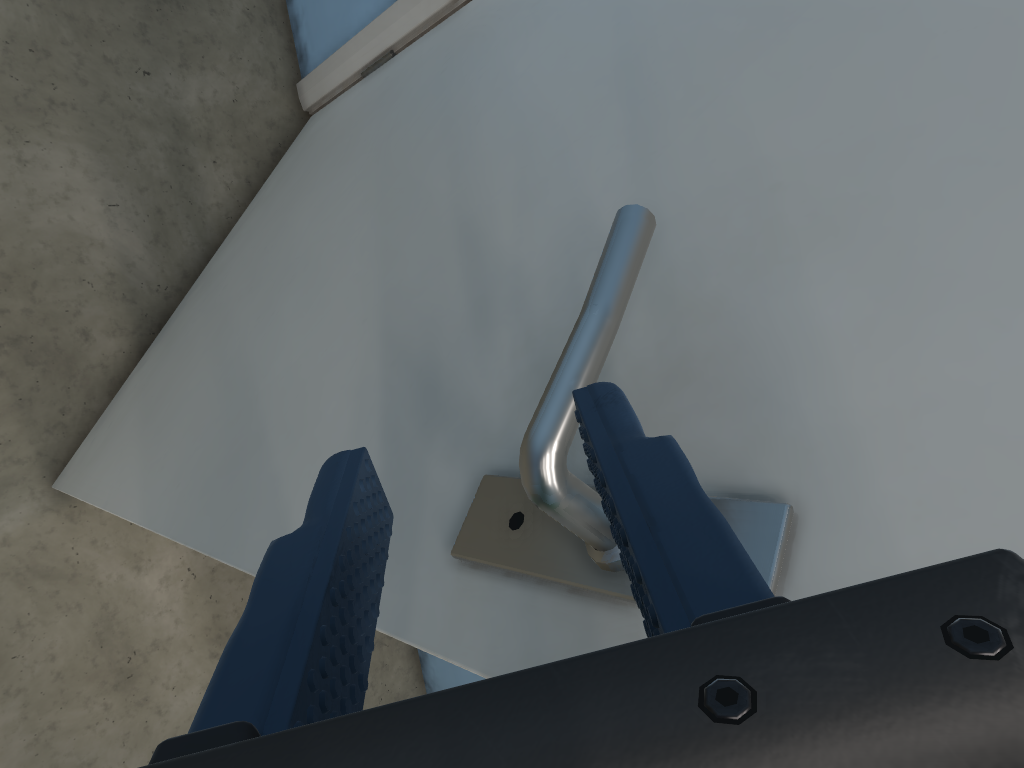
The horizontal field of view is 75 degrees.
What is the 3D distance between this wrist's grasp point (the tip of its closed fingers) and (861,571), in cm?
12.0

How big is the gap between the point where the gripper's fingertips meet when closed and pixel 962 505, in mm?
135

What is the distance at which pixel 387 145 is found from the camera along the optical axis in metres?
0.784

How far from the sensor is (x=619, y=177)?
39.7 cm

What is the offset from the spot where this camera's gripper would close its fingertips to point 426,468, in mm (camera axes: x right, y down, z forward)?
(-39, 30, 210)

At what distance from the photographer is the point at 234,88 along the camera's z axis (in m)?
1.176

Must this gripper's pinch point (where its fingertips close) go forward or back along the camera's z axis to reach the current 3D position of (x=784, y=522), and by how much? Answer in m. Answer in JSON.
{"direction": "forward", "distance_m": 0.056}

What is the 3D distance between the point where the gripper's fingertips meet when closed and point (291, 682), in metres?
0.071

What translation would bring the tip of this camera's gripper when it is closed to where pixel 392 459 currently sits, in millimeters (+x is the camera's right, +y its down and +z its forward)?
(-63, 28, 238)

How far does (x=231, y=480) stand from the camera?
0.533 meters

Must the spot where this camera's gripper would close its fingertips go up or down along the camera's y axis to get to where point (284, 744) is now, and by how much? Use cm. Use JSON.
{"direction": "down", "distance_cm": 1.8}

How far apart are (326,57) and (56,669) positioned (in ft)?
3.536

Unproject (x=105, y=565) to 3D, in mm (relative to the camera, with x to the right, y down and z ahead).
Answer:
(-621, 277, 1014)

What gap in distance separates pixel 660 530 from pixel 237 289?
88.7 centimetres

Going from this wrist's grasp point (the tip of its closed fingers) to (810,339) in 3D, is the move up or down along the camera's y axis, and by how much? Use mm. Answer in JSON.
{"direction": "up", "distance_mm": 33}

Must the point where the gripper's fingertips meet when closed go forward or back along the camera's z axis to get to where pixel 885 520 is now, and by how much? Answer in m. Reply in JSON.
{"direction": "forward", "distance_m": 0.041}

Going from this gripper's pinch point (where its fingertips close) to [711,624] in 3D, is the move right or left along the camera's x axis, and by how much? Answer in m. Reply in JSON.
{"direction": "right", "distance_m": 0.026}

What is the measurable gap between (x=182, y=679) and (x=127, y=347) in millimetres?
544

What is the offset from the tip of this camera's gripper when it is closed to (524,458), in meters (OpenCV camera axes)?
(0.011, 0.008, 0.063)

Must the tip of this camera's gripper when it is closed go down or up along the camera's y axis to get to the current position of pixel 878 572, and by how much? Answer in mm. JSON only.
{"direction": "down", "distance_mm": 37}
